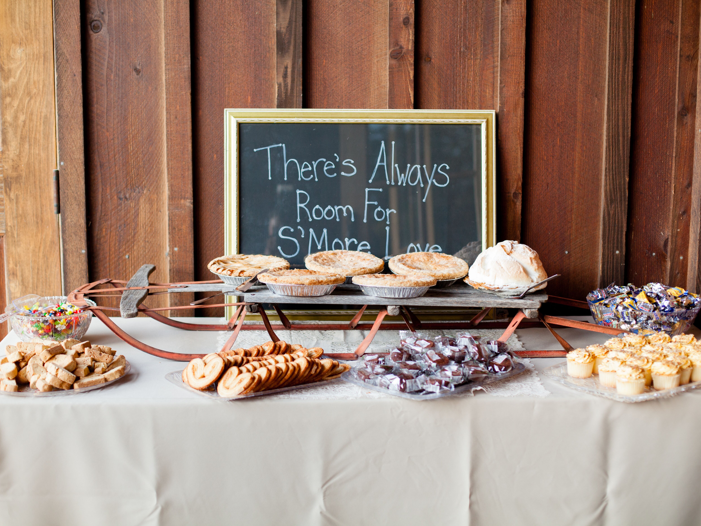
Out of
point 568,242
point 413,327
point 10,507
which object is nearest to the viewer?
point 10,507

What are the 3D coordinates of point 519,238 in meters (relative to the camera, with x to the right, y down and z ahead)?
(0.81, -0.12, 2.48)

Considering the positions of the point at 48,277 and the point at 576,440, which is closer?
the point at 576,440

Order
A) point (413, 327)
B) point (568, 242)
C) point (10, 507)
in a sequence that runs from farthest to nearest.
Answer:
point (568, 242)
point (413, 327)
point (10, 507)

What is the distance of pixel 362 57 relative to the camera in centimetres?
241

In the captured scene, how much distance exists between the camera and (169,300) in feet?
8.36

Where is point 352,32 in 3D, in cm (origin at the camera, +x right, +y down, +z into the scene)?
(1, -107, 240)

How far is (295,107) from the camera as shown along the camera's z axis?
2.40m

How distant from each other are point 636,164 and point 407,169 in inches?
44.0

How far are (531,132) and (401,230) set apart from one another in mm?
787

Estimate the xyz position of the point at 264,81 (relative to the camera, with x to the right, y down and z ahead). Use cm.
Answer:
(-40, -85, 242)

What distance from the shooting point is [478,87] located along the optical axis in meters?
2.44

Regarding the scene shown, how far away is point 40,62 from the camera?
2.35 meters

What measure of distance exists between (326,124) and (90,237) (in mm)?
1244

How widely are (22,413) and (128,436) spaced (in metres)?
0.31

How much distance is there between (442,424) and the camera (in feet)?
5.11

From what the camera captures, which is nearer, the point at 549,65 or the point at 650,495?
the point at 650,495

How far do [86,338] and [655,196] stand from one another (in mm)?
2655

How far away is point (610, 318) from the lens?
204 centimetres

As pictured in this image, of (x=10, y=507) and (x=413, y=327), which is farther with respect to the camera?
(x=413, y=327)

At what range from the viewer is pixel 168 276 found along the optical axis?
2.47 meters

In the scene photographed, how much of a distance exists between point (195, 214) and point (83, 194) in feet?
1.68

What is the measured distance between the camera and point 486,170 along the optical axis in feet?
7.83
